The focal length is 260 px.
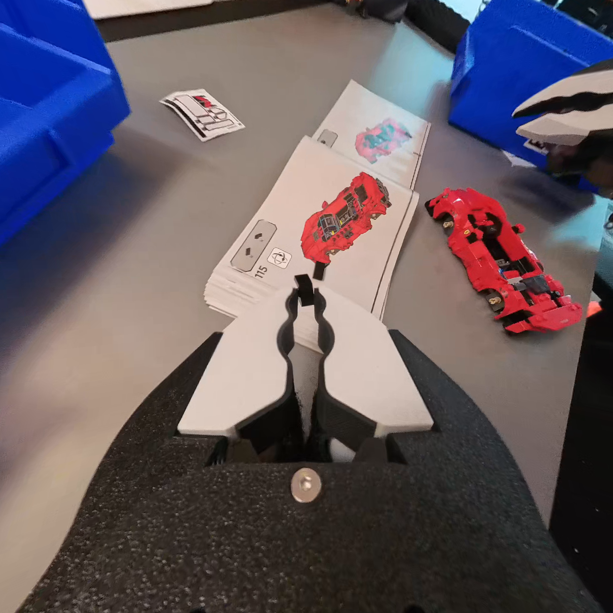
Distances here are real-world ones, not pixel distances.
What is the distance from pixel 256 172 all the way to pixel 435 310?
20.9cm

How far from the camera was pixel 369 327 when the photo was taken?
0.318 ft

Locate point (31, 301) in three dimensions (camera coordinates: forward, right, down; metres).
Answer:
(0.156, -0.167, -0.003)

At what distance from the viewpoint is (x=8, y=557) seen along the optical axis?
113 mm

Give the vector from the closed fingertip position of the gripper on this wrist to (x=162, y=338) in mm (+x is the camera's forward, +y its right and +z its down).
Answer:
(21, -92, 29)

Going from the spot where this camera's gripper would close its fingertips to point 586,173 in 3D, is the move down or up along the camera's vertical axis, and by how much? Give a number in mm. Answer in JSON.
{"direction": "up", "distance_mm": 140}

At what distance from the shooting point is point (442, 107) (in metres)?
0.391

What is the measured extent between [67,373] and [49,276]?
0.217 feet

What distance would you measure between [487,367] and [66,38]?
372 mm

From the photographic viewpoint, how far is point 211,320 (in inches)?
7.00

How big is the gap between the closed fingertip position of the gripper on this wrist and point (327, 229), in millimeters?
104

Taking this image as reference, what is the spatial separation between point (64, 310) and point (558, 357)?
0.395 m

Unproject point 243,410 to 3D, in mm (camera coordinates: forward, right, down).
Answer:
(68, -17, 28)

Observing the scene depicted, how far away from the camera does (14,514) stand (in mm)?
119

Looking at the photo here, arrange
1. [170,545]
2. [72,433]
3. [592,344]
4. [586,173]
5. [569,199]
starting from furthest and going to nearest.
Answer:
[569,199] > [586,173] > [592,344] > [72,433] > [170,545]

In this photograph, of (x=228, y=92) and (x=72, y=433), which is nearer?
(x=72, y=433)

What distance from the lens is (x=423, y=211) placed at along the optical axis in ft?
0.920

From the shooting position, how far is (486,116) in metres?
0.348

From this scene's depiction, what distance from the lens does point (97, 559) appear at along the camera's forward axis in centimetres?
4.1

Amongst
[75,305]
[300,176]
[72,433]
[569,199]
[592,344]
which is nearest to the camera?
[72,433]

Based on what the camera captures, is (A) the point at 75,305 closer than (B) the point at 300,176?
Yes

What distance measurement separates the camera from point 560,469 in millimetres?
194

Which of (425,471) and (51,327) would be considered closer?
(425,471)

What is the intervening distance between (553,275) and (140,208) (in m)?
0.418

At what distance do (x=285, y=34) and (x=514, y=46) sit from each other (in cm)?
29.0

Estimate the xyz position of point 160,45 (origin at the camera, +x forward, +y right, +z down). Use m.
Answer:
(0.287, -0.163, -0.291)

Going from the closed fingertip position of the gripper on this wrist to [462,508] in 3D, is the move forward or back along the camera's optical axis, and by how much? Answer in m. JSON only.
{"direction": "back", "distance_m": 0.098}
